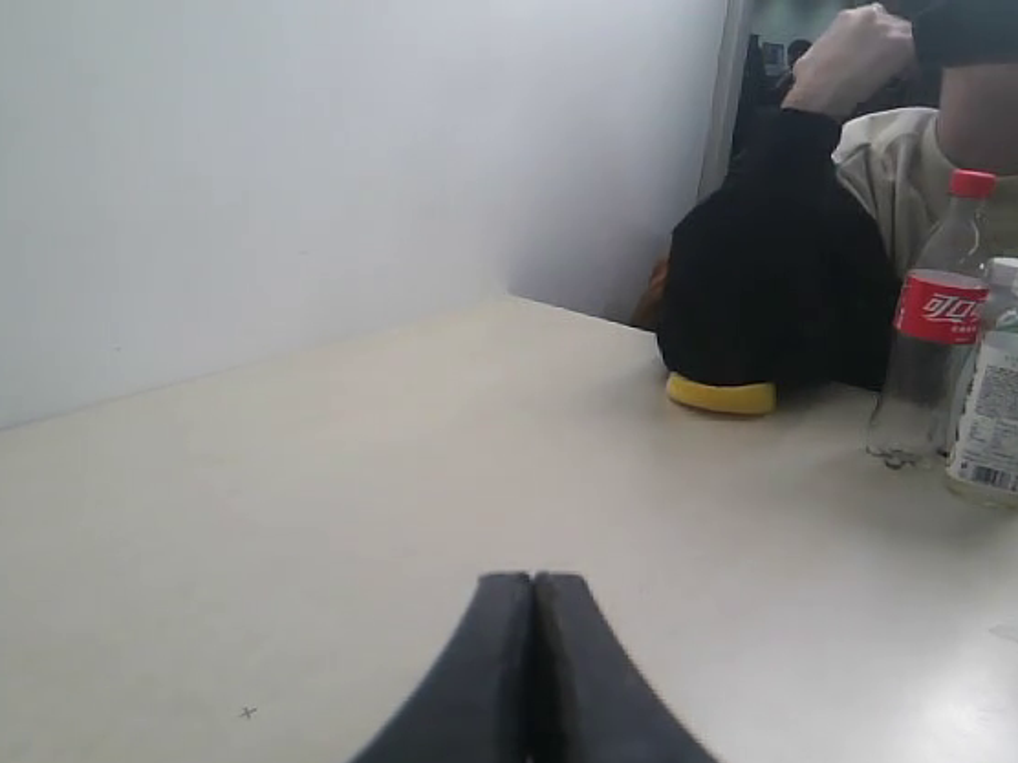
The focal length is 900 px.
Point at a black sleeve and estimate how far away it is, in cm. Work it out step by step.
Location: (780, 291)
Edge pixels: (766, 381), (811, 113)
Apparent size = √((811 - 766)² + (381 - 113)²) = 272 px
Physical size ≈ 23.3 cm
Distance = focal length · physical size / apparent size = 900 · 23.3 / 272 = 77.1 cm
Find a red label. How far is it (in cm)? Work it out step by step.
Location: (934, 311)
Edge pixels: (935, 340), (944, 284)
Apparent size = √((944 - 935)² + (340 - 284)²) = 57 px
Physical size ≈ 4.2 cm
Distance = focal length · physical size / apparent size = 900 · 4.2 / 57 = 66.3 cm
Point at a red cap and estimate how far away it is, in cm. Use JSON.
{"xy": [967, 183], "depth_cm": 66.7}
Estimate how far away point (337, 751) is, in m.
0.409
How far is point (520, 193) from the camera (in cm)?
112.9
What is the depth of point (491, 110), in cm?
103.4
